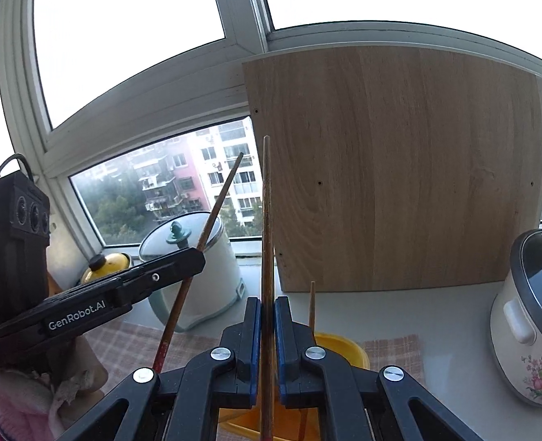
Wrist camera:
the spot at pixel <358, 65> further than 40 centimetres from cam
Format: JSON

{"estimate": false}

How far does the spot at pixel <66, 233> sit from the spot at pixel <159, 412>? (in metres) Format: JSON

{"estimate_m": 0.84}

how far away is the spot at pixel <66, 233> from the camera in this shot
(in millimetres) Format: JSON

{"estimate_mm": 612}

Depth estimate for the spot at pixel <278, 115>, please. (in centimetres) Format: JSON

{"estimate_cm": 35}

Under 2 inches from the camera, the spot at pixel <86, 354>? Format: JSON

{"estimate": false}

